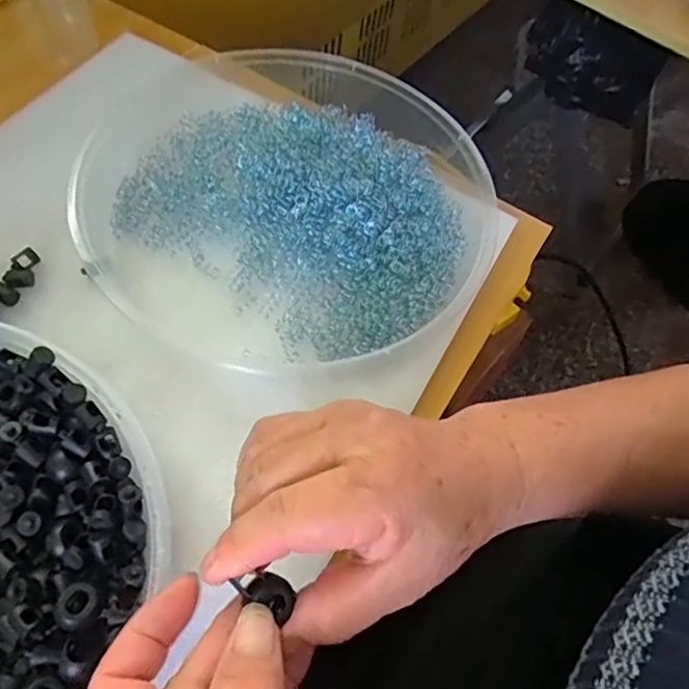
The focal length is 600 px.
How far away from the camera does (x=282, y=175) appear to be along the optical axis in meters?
0.383

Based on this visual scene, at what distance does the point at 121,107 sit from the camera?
0.400 m

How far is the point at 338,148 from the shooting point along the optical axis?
16.20 inches

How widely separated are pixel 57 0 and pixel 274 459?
45.4 cm

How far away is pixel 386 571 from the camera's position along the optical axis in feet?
0.667

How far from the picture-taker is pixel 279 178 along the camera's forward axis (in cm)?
38.1

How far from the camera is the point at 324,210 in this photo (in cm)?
37.0

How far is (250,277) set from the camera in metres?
0.352

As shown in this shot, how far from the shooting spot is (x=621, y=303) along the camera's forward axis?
4.197ft

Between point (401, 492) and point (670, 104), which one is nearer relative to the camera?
point (401, 492)

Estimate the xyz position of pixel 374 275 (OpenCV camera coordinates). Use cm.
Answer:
(1.8, -4.1, 35.5)

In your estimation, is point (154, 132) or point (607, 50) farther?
point (607, 50)

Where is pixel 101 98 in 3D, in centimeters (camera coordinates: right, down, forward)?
(-16.1, -16.3, 39.4)

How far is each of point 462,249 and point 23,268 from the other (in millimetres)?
258

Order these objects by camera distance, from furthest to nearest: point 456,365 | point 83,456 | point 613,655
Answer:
point 456,365
point 83,456
point 613,655

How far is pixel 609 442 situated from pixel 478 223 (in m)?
0.170

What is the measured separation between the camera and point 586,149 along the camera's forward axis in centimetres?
173.6

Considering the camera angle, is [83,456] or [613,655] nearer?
[613,655]

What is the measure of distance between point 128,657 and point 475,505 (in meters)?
0.127

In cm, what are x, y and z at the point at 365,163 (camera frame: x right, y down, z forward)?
(1.4, -12.1, 40.0)

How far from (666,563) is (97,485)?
0.730 feet

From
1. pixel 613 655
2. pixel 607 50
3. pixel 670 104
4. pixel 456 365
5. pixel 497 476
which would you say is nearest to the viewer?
pixel 613 655

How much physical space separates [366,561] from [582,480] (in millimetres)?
105
